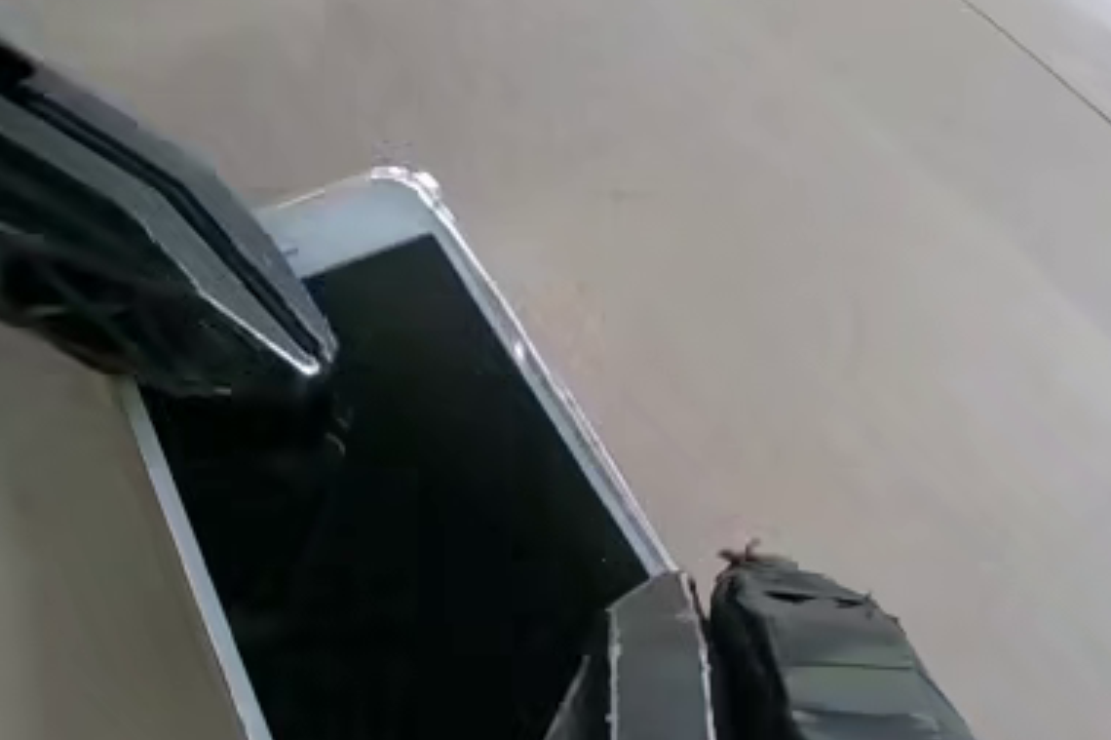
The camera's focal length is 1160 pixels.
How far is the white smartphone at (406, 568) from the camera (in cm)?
15.3
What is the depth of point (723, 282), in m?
0.18
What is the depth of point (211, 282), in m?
0.15
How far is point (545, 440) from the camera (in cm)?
16.4
